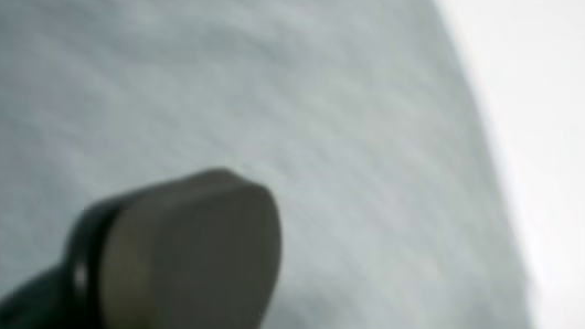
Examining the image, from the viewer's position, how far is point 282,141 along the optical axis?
257 millimetres

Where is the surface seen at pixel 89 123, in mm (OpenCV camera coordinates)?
(-77, -15, 273)

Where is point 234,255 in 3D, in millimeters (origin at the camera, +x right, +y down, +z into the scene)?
(-8, 14, 94)

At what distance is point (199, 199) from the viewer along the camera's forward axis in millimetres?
86

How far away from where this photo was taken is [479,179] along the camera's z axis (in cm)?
23.9

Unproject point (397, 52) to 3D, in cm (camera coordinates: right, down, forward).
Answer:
(4.5, -4.7, 26.2)

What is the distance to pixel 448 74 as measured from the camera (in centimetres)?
25.6

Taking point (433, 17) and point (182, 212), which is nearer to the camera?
point (182, 212)

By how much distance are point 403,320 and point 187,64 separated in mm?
138

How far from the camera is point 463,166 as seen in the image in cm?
24.2

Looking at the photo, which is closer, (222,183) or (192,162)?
(222,183)

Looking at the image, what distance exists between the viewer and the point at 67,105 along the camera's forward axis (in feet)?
0.91

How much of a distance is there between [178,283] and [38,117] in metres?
0.22

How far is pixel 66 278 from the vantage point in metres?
0.08

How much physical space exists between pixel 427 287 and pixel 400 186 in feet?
0.14

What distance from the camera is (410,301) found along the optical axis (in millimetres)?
227

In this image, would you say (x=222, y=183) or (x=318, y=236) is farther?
(x=318, y=236)

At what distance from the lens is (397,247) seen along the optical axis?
23.5 centimetres

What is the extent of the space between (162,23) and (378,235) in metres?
0.13

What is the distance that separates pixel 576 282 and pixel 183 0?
0.20m

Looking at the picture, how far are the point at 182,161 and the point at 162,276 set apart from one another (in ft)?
0.61
